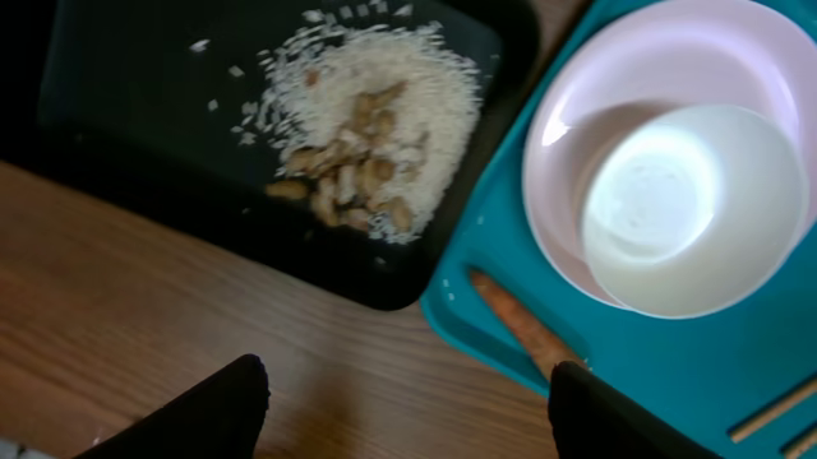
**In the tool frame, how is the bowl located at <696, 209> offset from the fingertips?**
189 mm to the right; 34 mm down; 178 mm forward.

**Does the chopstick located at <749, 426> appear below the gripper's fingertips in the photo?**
Yes.

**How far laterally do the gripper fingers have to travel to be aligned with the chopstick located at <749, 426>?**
260 mm to the right.

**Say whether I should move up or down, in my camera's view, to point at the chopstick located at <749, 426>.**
Down.

